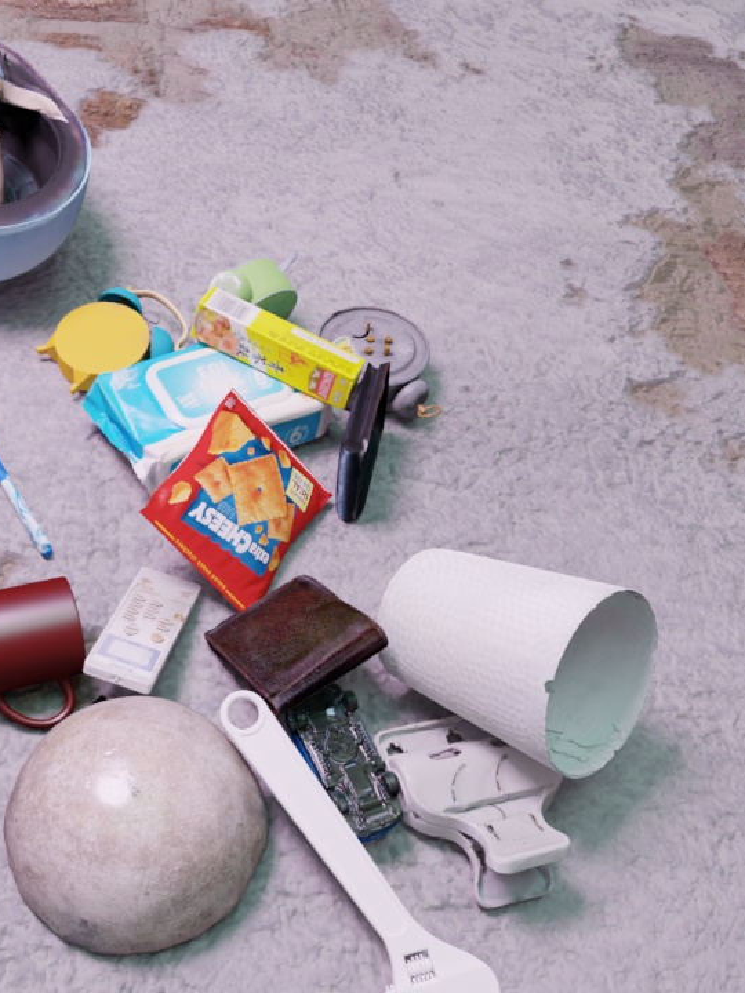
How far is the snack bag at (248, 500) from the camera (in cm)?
100.9
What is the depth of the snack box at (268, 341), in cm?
106.6
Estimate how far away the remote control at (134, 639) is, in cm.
94.4
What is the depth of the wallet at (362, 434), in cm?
106.2
